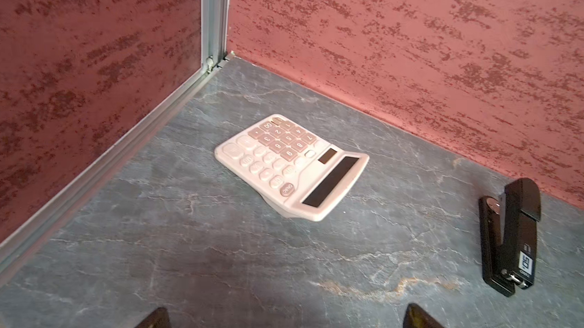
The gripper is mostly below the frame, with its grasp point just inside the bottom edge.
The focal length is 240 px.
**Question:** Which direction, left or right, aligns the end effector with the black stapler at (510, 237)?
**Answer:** right

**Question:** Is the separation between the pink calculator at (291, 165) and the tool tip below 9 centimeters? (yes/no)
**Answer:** no

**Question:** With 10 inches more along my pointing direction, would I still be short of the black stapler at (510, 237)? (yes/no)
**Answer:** no

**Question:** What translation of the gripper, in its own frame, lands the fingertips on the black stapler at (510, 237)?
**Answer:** right 26.4 centimeters, down 8.9 centimeters, forward 15.8 centimeters

